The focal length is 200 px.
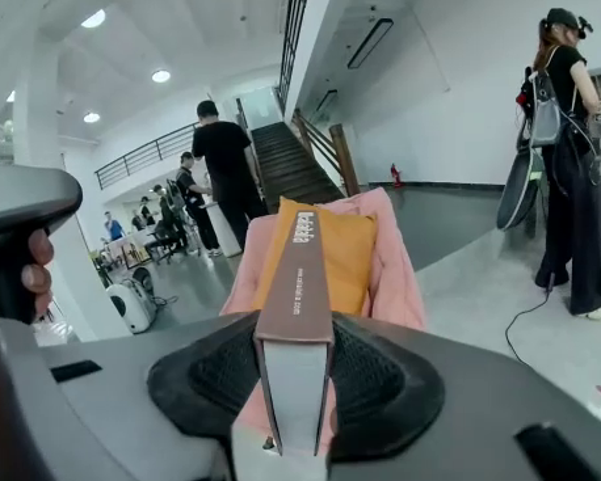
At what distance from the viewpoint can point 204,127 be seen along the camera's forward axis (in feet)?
4.59

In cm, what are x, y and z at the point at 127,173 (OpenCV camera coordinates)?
(-588.9, -211.5, 517.9)

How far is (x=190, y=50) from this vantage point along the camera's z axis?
3697 mm

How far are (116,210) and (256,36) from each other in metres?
7.59

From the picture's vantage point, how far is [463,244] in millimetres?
1147

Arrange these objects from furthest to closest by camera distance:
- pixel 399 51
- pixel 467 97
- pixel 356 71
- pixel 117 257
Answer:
pixel 117 257 > pixel 356 71 > pixel 399 51 > pixel 467 97

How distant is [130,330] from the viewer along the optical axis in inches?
44.04

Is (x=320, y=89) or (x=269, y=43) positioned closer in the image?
(x=320, y=89)

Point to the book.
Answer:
(298, 275)

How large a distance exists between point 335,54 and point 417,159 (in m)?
2.20

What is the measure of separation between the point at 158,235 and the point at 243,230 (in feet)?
8.27

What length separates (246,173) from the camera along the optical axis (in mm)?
1586

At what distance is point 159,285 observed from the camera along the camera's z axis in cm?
219.1

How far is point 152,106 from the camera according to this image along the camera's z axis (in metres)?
4.82

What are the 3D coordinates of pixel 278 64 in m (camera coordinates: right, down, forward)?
(-0.728, -5.913, 5.144)

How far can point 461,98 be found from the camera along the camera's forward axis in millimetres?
1536

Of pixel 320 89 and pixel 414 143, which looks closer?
pixel 414 143

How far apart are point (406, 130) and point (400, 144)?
12.00 inches
